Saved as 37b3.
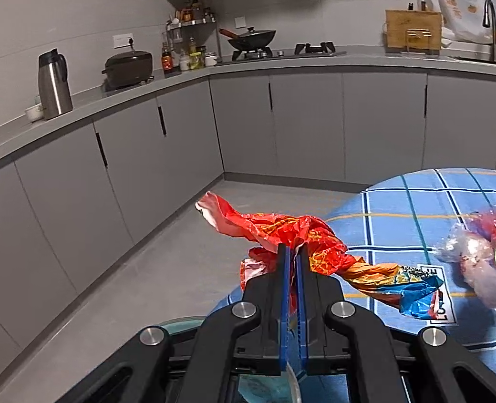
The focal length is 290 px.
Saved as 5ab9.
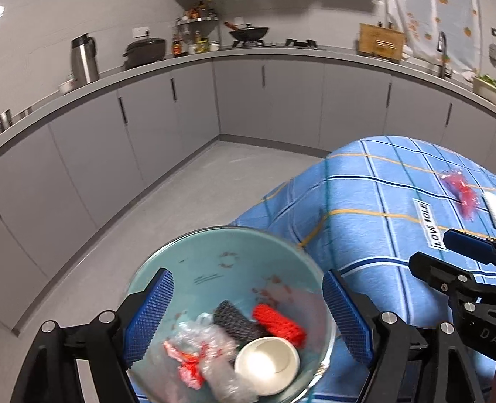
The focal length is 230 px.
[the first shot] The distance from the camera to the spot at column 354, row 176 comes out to 1.6 meters.
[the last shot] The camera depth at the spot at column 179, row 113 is 1.4 meters.
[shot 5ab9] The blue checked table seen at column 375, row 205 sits 0.3 meters from the camera.
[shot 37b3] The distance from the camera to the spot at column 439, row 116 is 1.2 meters.
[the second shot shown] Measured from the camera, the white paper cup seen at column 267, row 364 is 0.2 meters away.
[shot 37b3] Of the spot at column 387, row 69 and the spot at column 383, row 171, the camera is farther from the spot at column 383, row 171.
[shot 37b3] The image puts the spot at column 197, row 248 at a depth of 1.5 meters.
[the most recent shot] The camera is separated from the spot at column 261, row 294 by 0.3 meters.
